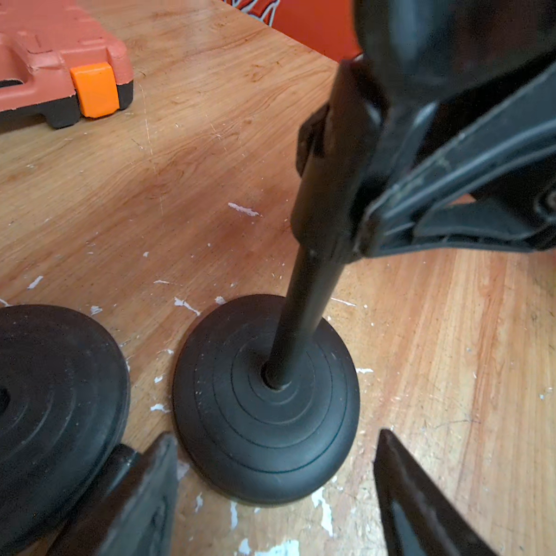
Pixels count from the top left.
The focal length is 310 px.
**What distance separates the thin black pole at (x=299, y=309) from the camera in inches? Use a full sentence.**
The thin black pole at (x=299, y=309) sits 4.6 in from the camera.

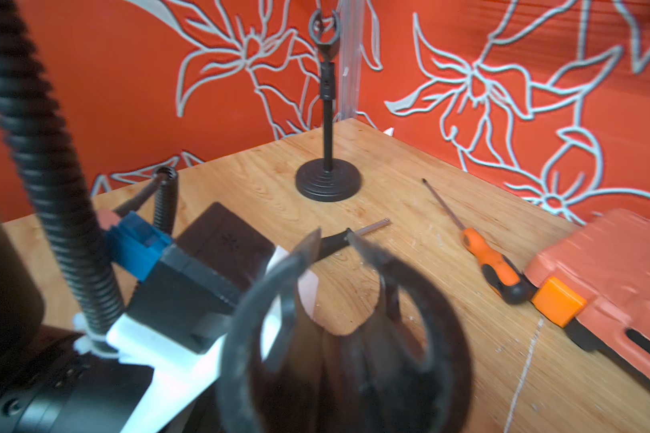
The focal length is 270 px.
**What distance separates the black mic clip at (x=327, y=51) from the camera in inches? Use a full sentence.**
The black mic clip at (x=327, y=51) sits 13.3 in from the camera.

